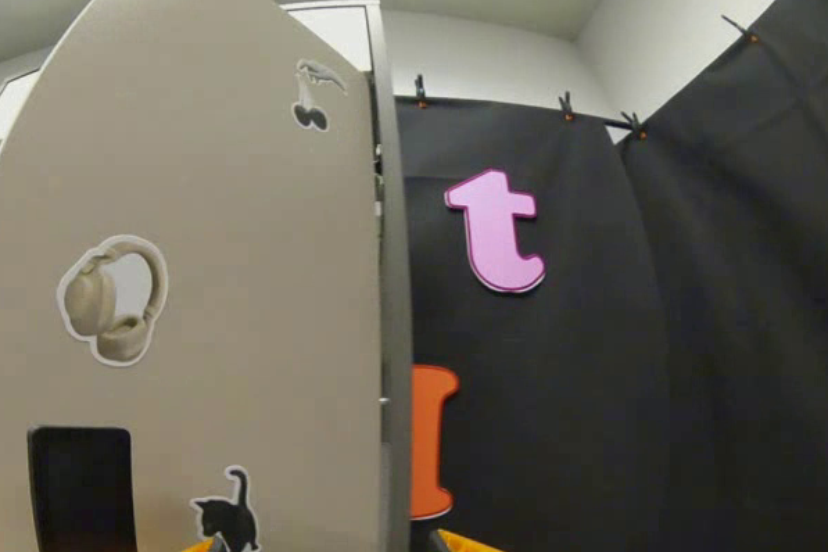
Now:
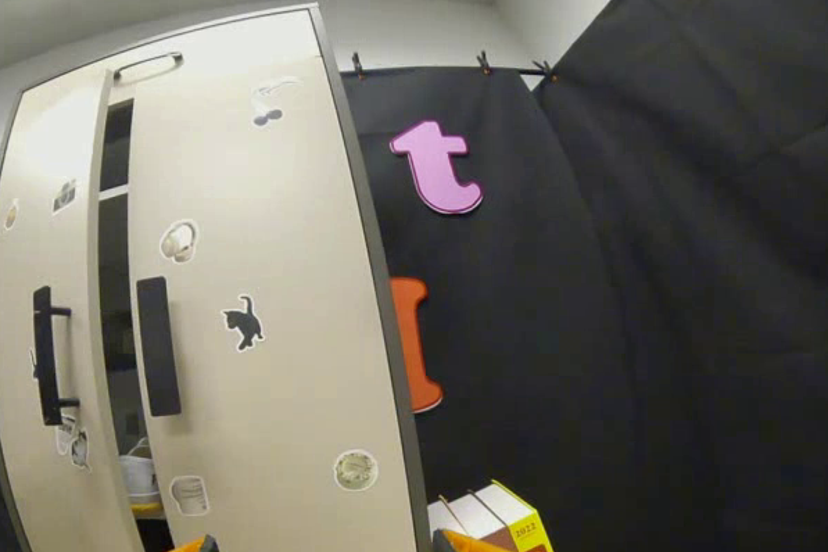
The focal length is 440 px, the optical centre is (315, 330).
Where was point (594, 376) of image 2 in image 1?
[625, 501]
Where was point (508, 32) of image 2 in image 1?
[591, 76]
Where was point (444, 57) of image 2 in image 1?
[520, 94]
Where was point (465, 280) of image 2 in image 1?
[506, 376]
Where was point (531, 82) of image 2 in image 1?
[617, 137]
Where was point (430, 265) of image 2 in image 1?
[470, 354]
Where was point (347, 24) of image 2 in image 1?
[412, 42]
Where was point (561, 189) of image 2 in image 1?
[634, 273]
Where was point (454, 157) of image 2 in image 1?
[518, 220]
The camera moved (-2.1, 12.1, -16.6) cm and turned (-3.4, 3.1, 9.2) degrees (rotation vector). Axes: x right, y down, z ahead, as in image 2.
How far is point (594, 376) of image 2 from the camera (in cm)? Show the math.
In image 1: (625, 501)
Lens distortion: too large to triangulate
Depth: about 85.6 cm
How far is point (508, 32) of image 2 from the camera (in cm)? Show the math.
In image 1: (591, 76)
Lens distortion: too large to triangulate
Depth: about 145.5 cm
